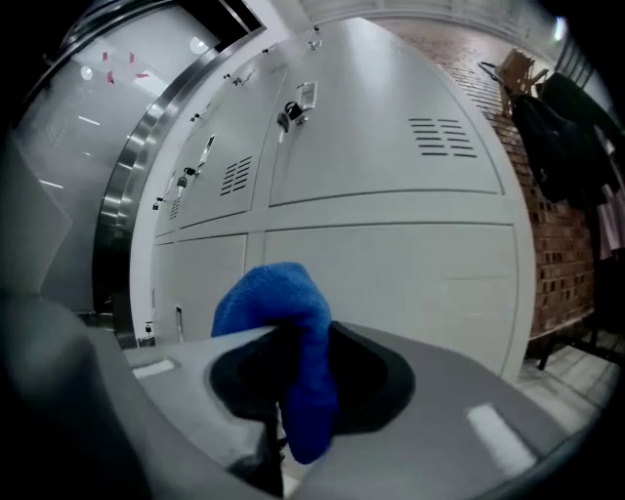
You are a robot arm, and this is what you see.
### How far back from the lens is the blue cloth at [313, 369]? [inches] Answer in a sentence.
The camera is separated from the blue cloth at [313, 369] by 3.4 in.

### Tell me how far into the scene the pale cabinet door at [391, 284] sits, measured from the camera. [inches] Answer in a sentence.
The z-distance from the camera to the pale cabinet door at [391, 284] is 4.4 in.

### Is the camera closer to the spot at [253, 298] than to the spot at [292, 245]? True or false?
true

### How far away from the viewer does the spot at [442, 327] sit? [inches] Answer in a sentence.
Measured from the camera, the spot at [442, 327] is 3.5 in away.

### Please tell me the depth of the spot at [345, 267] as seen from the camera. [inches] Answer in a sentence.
The spot at [345, 267] has a depth from the camera of 5.0 in.

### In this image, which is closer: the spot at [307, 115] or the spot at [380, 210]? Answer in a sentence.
Between the spot at [380, 210] and the spot at [307, 115], the nearer to the camera turns out to be the spot at [380, 210].

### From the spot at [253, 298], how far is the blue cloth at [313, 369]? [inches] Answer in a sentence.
The real-world distance between the spot at [253, 298] and the blue cloth at [313, 369] is approximately 2.6 in.

